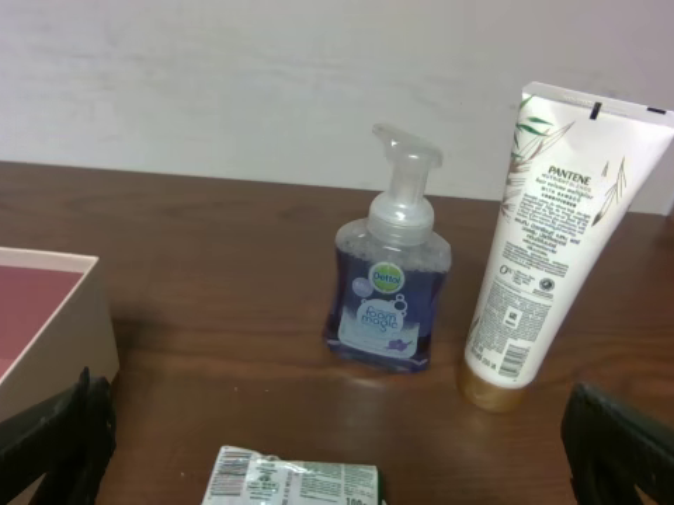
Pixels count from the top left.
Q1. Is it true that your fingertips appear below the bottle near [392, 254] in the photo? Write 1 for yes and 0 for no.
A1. 1.

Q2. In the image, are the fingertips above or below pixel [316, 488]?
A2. The fingertips appear above pixel [316, 488] in the image.

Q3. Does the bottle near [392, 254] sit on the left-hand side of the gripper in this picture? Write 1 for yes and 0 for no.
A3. 0

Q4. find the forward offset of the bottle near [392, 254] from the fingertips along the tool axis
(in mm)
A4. Roughly 189 mm.

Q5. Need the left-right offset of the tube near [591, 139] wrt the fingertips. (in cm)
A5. For the tube near [591, 139]: 12.9 cm right.

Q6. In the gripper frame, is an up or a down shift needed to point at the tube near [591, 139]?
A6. To aim directly at the tube near [591, 139], the end effector must shift, in its own frame, up.

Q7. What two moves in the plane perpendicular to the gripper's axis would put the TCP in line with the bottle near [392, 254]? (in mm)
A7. The gripper should go 34 mm right and 51 mm down.

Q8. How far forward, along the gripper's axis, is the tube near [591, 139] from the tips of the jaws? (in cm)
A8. About 16.3 cm, forward only.

